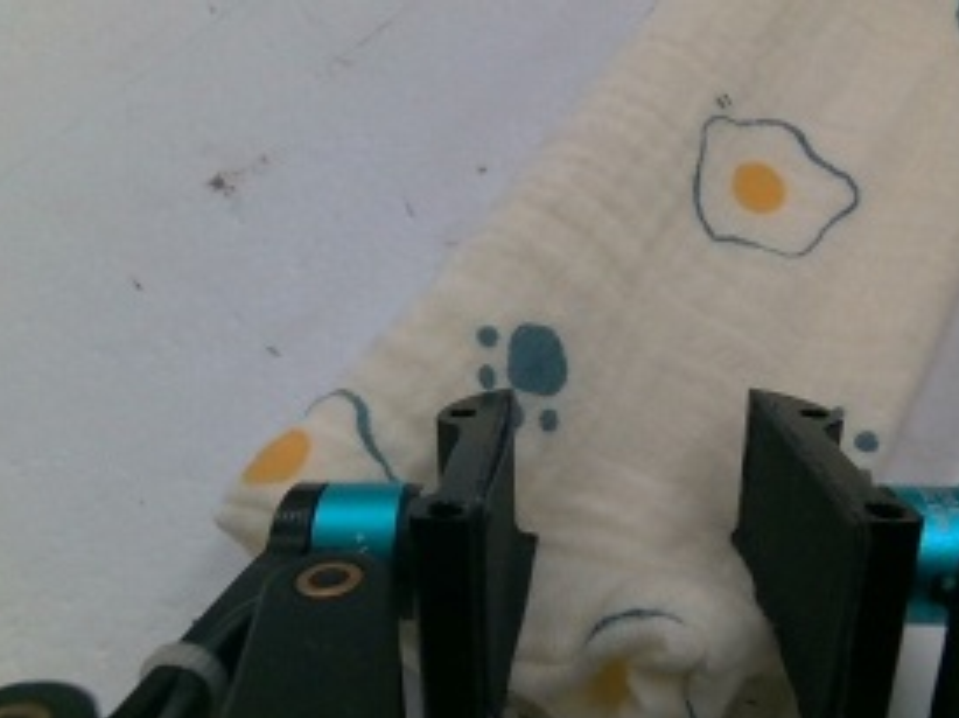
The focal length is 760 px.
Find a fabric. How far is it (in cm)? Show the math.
Pixel: (722, 246)
Edges: (529, 173), (891, 437)
Apparent size = √((891 - 529)² + (437 - 173)²) = 448 px
Actual size ≈ 7.5 cm
Distance from the camera = focal length × actual size / apparent size = 760 × 7.5 / 448 = 12.7 cm
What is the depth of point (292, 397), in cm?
12.9
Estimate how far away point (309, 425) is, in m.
0.102
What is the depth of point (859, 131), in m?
0.149
